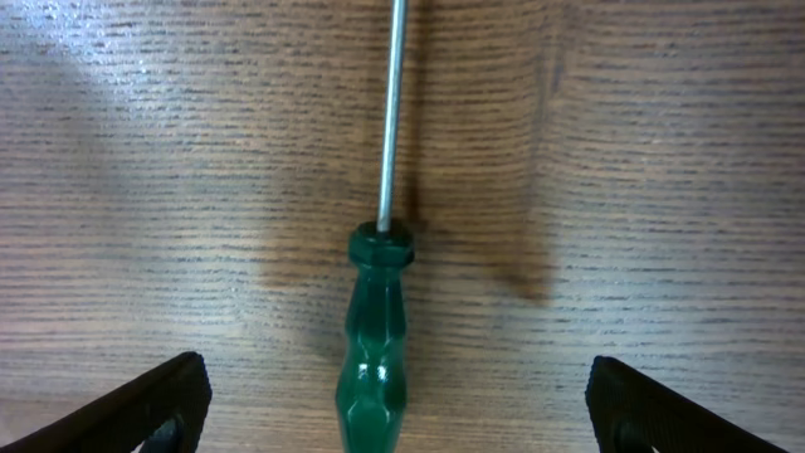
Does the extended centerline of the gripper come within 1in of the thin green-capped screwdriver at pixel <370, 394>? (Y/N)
Y
